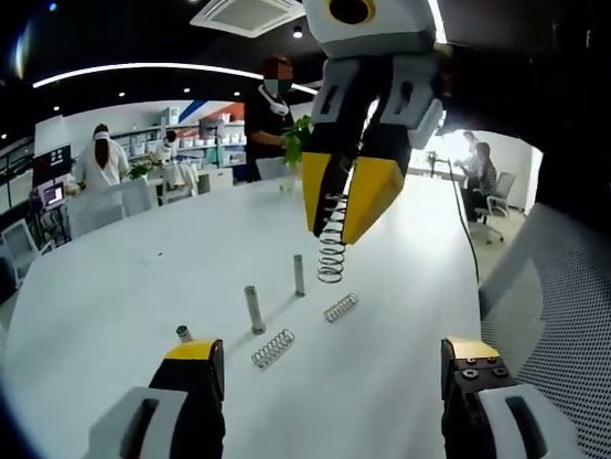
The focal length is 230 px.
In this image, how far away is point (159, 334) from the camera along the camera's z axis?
0.22 m

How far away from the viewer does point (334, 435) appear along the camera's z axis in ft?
0.40

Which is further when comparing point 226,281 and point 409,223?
point 409,223

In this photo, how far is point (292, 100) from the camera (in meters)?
4.94

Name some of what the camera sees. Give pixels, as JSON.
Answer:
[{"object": "thin coiled wire spring", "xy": [331, 249]}]

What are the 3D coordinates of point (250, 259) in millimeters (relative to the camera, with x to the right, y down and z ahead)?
(-99, 54, 411)

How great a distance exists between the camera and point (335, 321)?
0.25 meters

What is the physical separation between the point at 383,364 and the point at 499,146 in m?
4.88

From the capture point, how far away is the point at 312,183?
0.14 m

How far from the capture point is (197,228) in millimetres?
589

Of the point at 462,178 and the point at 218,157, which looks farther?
the point at 218,157

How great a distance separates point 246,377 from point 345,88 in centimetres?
24.6

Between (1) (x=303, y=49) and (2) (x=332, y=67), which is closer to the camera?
(2) (x=332, y=67)

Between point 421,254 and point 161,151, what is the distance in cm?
350.7

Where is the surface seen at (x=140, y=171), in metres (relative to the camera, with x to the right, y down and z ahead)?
(-1.997, -0.713, 2.229)

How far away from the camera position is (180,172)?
2.23 meters

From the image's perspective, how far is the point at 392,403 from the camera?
0.14m

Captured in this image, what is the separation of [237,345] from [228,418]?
0.09 meters
